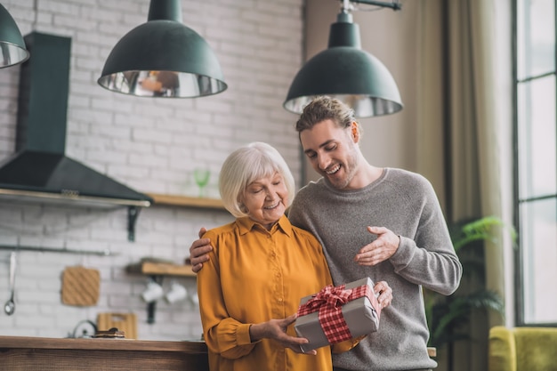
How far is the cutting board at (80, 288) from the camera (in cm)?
609.0
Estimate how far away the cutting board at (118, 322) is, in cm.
613.7
